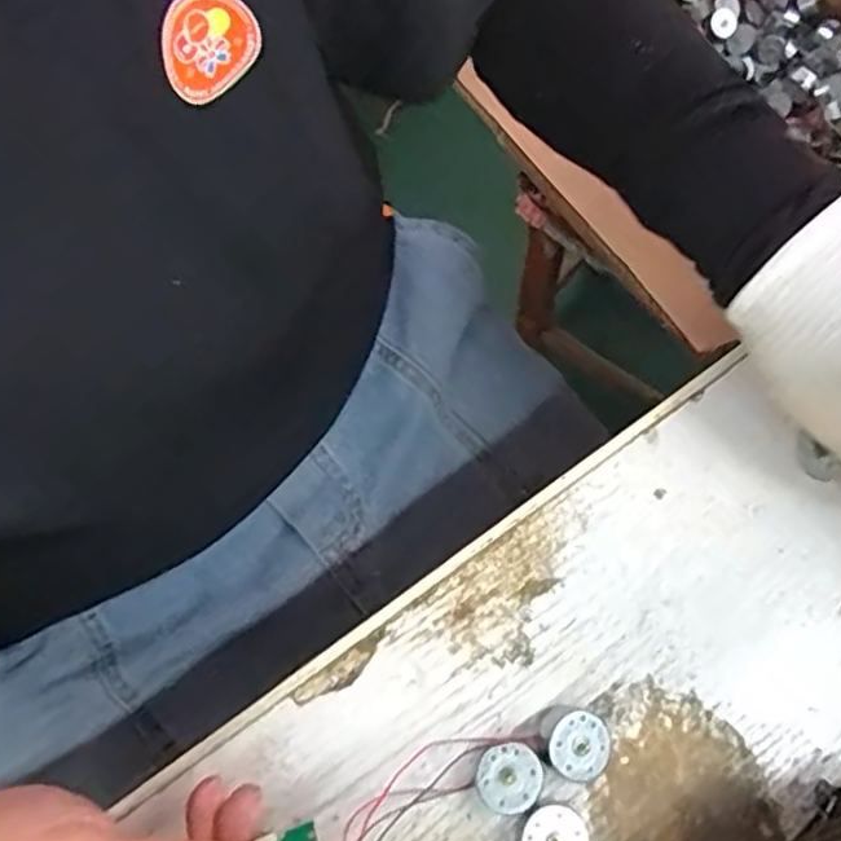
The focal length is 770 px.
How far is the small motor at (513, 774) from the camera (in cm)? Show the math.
Endpoints: (509, 741), (509, 816)
Actual span ≈ 2.7 cm
Span in pixels = 816 - 741 = 75 px
Depth = focal length * actual span / span in pixels = 770 * 2.7 / 75 = 27.7 cm
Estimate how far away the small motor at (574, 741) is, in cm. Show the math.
Endpoints: (578, 708), (578, 783)
Actual span ≈ 2.7 cm
Span in pixels = 783 - 708 = 75 px
Depth = focal length * actual span / span in pixels = 770 * 2.7 / 75 = 27.7 cm
